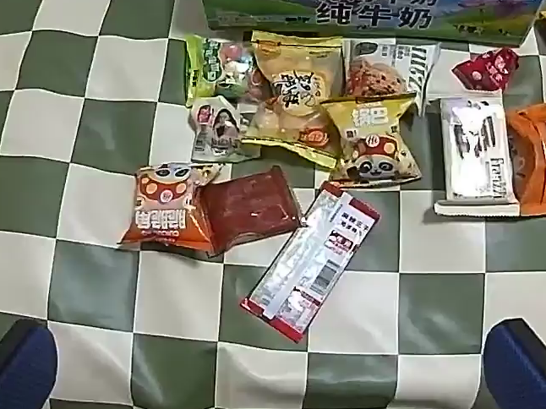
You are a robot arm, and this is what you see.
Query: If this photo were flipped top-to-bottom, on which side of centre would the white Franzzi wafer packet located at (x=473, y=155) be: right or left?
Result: right
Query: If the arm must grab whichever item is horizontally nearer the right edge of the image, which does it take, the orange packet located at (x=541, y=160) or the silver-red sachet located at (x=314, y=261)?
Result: the orange packet
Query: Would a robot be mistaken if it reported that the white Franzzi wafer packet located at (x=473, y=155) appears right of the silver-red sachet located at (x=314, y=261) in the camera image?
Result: no
